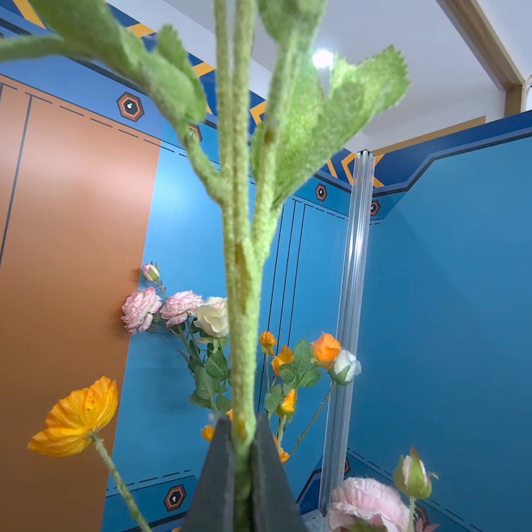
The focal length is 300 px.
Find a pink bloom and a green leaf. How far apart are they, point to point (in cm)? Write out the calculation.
Pink bloom: at (180, 305), depth ≈ 50.3 cm
Green leaf: at (222, 401), depth ≈ 47.4 cm
Difference in the image plane ≈ 15.7 cm
Depth difference = 50.3 - 47.4 = 2.9 cm
Straight-line distance = √(difference in the image plane² + depth difference²) = √(15.7² + 2.9²) = 16.0 cm
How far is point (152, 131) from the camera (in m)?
0.555
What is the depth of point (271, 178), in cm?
7.7
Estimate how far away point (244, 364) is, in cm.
7.7
